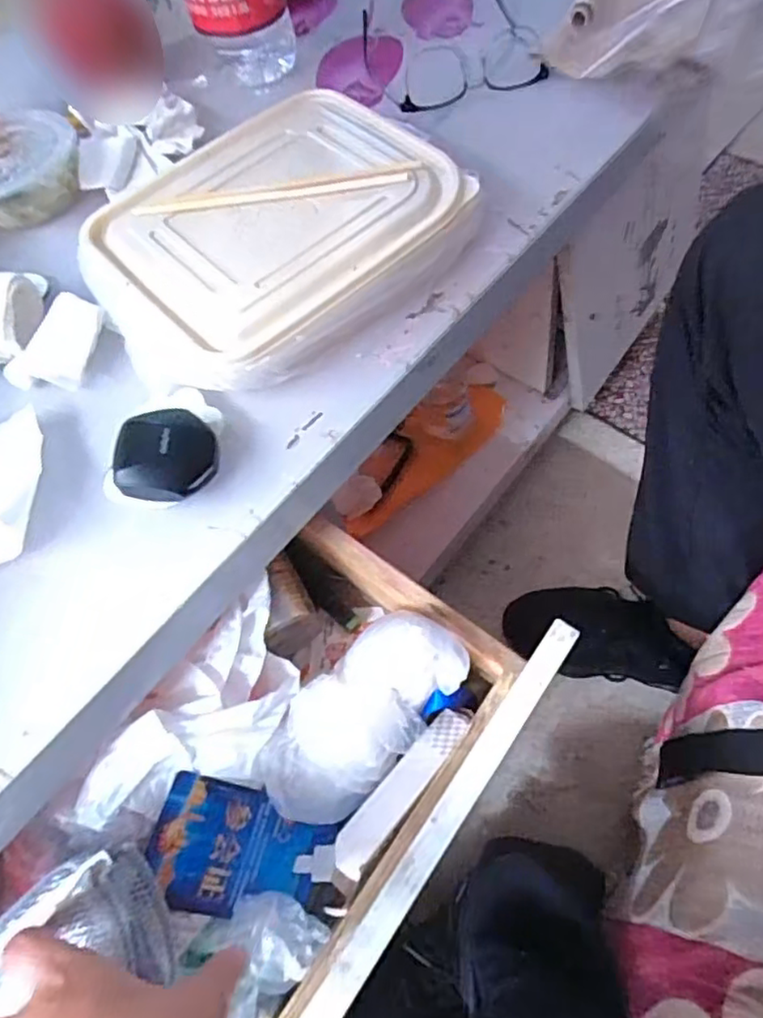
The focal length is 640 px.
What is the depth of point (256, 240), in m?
0.42
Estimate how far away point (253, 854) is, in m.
0.39
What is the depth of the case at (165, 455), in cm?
36.3
